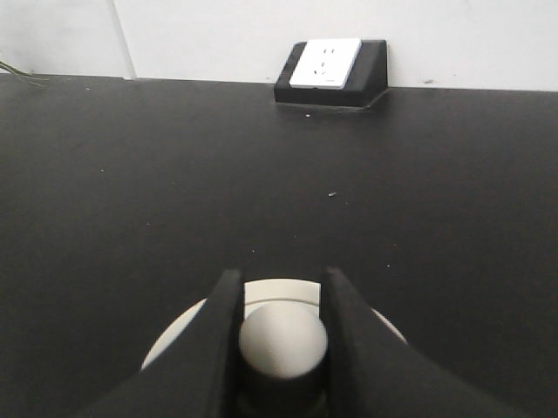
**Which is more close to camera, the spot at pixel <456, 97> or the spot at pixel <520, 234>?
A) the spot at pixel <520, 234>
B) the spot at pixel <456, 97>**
A

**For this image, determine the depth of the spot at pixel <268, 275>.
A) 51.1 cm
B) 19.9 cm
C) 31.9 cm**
C

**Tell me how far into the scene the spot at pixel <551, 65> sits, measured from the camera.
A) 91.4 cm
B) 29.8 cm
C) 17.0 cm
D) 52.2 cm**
D

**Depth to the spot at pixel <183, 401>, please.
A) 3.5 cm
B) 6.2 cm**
B

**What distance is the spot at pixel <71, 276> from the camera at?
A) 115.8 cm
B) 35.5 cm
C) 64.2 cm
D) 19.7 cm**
B

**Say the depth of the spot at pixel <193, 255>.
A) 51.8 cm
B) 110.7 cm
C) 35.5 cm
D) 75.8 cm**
C

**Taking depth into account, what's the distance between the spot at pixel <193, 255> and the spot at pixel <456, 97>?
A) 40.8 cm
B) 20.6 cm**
A

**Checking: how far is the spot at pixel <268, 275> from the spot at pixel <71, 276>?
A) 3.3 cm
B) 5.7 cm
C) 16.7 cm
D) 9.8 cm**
C

